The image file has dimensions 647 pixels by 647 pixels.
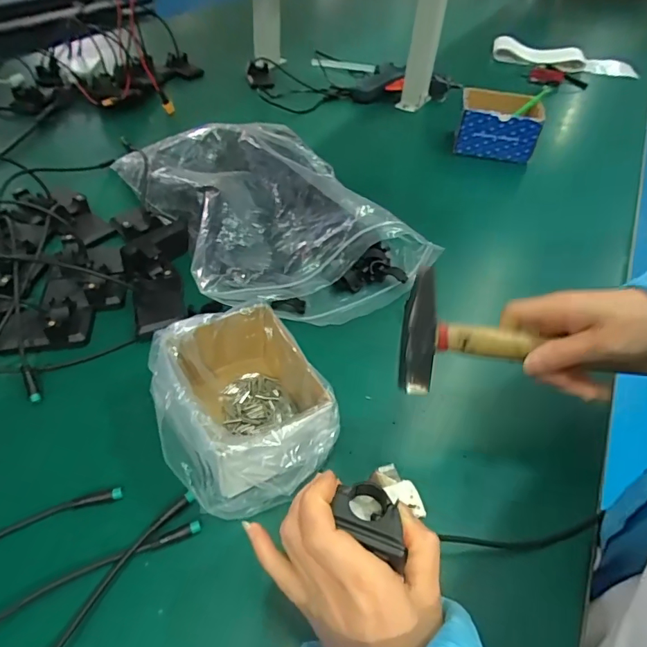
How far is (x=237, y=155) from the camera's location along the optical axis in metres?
0.606

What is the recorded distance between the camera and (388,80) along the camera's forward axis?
3.035ft

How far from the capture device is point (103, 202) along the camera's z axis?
1.968 feet

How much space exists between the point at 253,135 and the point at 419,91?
17.38 inches

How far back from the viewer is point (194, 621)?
0.295m

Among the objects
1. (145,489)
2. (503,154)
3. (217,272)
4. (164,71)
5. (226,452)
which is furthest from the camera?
(164,71)

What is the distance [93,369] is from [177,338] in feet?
0.419

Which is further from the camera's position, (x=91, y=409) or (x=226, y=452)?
(x=91, y=409)

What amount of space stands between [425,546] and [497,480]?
16.0 centimetres

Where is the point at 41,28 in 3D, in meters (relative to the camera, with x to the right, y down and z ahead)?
(-0.725, -0.759, 1.175)

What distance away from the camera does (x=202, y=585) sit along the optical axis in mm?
309

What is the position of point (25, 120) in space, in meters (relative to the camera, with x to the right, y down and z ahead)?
(-0.492, -0.335, 0.754)

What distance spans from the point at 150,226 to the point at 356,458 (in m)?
0.362

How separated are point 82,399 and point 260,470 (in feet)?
0.626

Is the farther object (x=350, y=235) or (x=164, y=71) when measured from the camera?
(x=164, y=71)

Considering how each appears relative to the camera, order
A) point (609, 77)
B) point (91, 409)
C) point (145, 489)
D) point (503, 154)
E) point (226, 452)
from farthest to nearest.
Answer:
1. point (609, 77)
2. point (503, 154)
3. point (91, 409)
4. point (145, 489)
5. point (226, 452)

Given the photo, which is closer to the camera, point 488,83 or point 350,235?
point 350,235

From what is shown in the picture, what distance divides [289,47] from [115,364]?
945mm

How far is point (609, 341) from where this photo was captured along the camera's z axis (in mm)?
315

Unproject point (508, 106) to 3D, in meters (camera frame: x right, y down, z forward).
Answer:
(0.319, -0.374, 0.788)

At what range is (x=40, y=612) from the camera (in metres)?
0.288

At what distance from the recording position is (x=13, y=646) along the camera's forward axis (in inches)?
10.84

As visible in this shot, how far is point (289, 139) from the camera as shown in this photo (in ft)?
2.156
